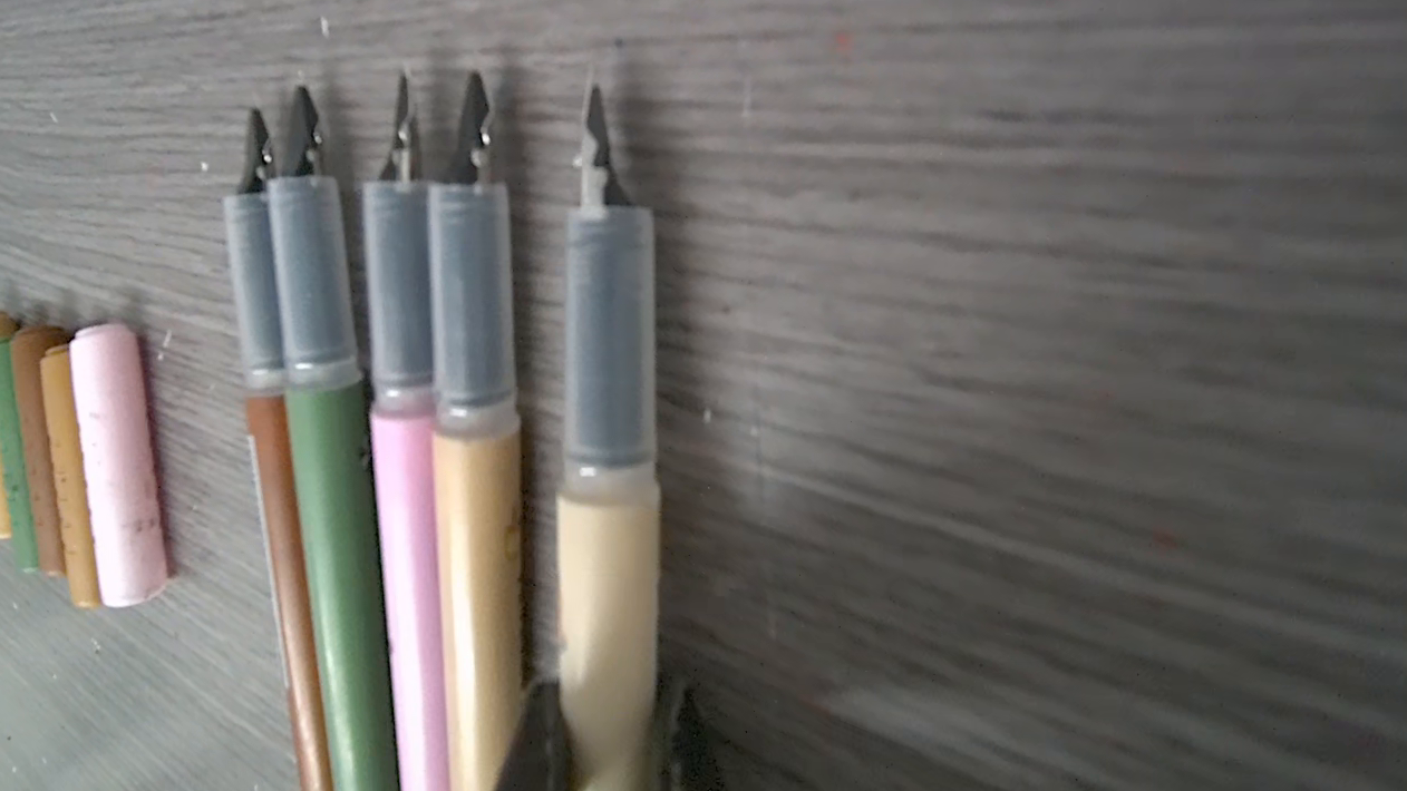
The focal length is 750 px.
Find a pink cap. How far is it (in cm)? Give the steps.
Location: (107, 347)
Endpoints: (100, 325), (137, 602)
Size in the image = √((137 - 100)² + (602 - 325)²) = 279 px
Actual size ≈ 5.8 cm
Depth = focal length × actual size / size in the image = 750 × 5.8 / 279 = 15.6 cm
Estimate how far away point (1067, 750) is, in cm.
7.2
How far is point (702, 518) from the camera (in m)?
0.090
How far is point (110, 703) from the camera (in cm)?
20.2
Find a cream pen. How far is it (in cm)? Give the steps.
Location: (612, 490)
Endpoints: (556, 518), (659, 518)
Size in the image = 659 - 556 = 103 px
Actual size ≈ 1.2 cm
Depth = focal length × actual size / size in the image = 750 × 1.2 / 103 = 8.7 cm
